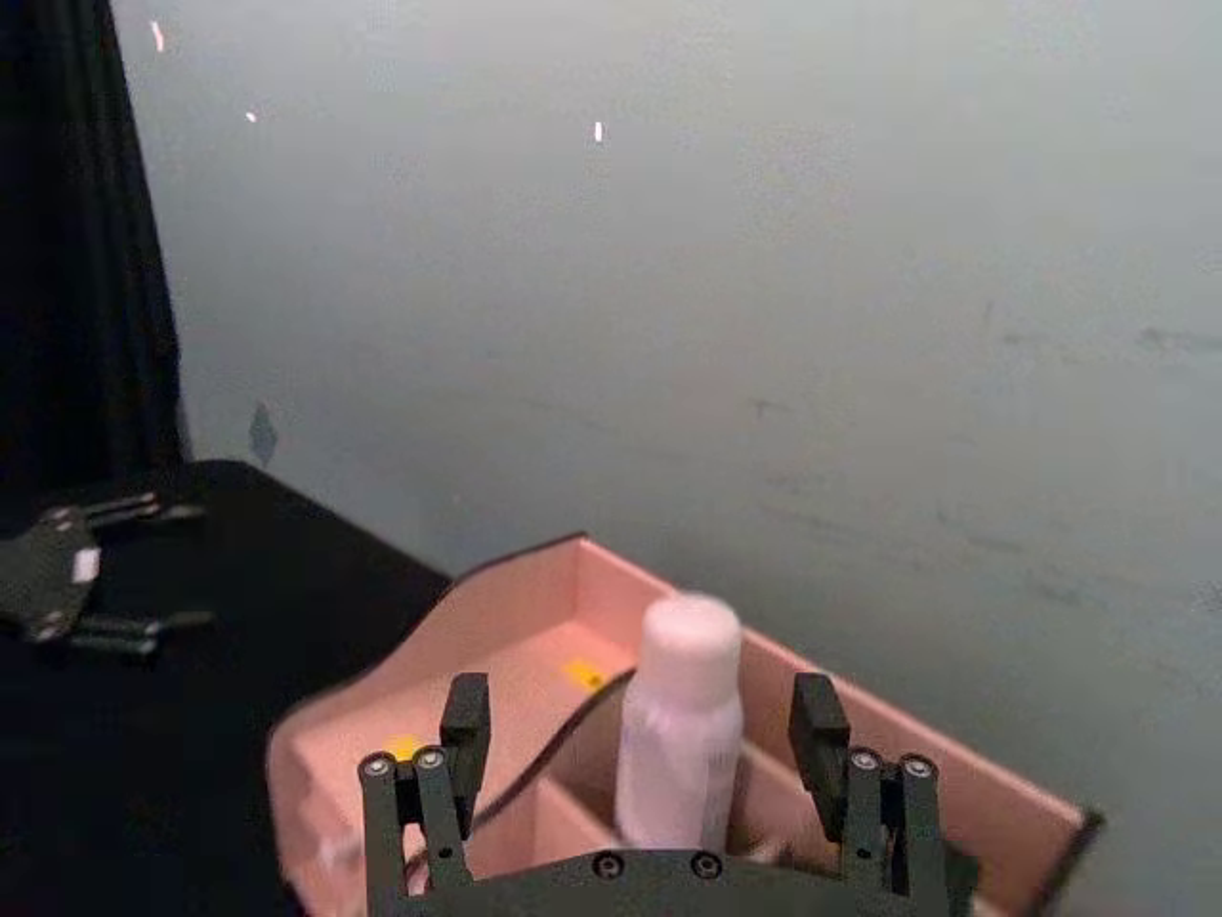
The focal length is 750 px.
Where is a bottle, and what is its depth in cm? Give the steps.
Location: (680, 734)
Edge pixels: (624, 716), (741, 728)
Size in the image = √((741 - 624)² + (728 - 716)²) = 118 px
Real size ≈ 4.2 cm
Depth = focal length · real size / size in the image = 750 · 4.2 / 118 = 26.7 cm
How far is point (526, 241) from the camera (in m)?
0.509
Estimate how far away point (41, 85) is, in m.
0.802
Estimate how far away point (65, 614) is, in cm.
35.8
